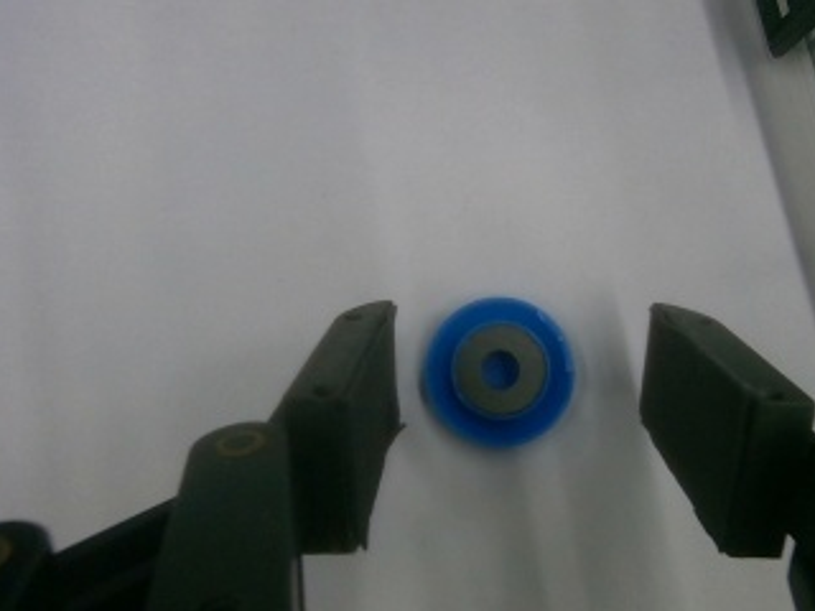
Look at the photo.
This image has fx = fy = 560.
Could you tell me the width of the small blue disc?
About 29 mm
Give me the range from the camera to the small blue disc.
About 109 mm
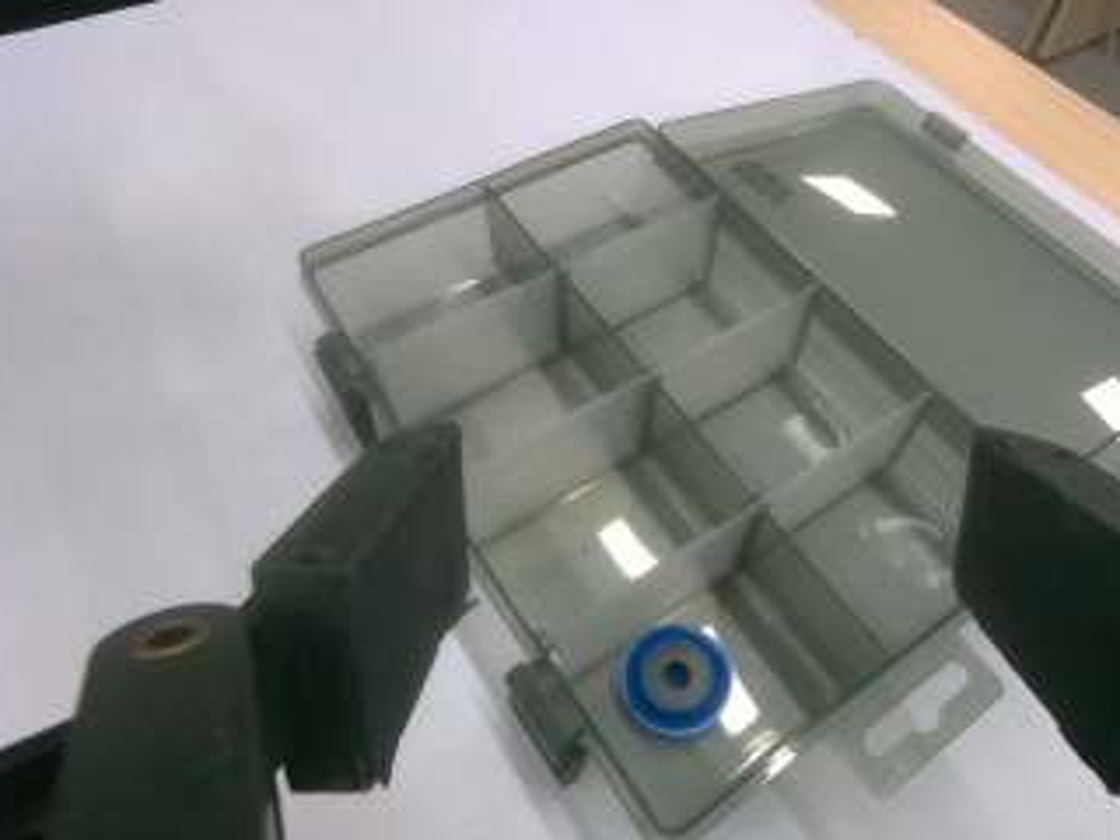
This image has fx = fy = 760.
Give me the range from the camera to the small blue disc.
About 203 mm
